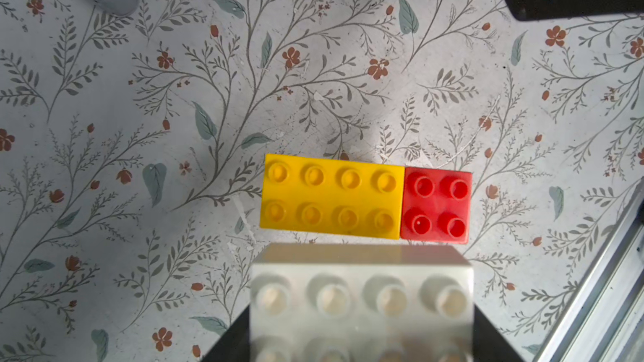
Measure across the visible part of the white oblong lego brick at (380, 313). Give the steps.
Actual size ≈ 6.2 cm
Edges: (250, 313), (473, 313)
Size in pixels = 473 - 250 = 223 px
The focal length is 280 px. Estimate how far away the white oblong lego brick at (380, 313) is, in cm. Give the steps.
Depth = focal length × actual size / size in pixels = 280 × 6.2 / 223 = 7.8 cm
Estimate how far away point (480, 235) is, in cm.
24.8
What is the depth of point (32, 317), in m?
0.229
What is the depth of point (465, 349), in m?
0.078
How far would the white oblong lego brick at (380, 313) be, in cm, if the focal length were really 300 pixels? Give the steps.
Depth = focal length × actual size / size in pixels = 300 × 6.2 / 223 = 8.3 cm
